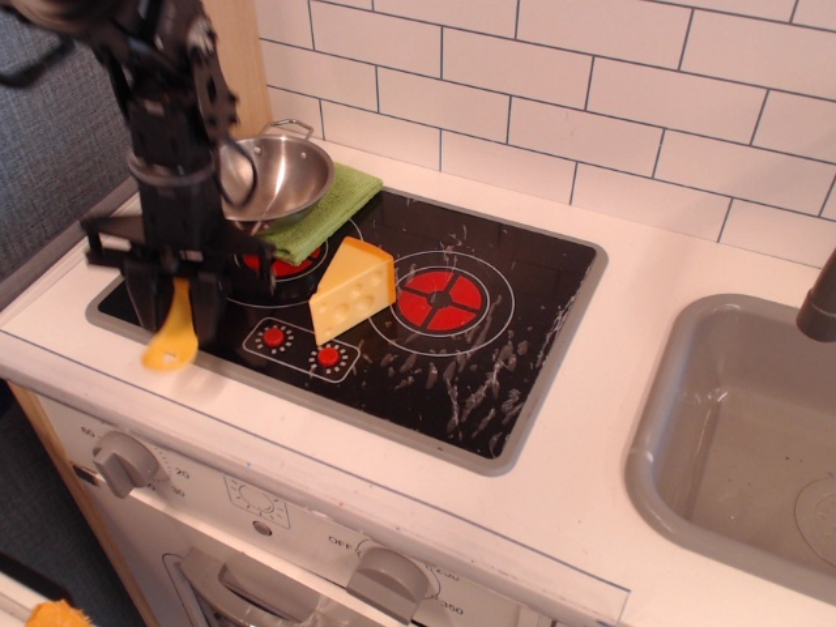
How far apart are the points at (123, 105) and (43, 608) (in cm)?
22.2
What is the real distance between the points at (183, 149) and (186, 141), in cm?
0.4
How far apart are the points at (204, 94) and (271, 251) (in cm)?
9.3
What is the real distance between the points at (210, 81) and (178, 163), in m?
0.043
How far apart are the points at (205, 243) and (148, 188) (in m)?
0.042
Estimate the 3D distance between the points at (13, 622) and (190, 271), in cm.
21.0
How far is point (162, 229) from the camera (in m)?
0.406
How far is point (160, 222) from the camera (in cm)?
40.3
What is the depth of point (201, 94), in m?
0.354
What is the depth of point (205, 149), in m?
0.394
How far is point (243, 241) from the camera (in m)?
0.423
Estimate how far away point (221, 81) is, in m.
0.372
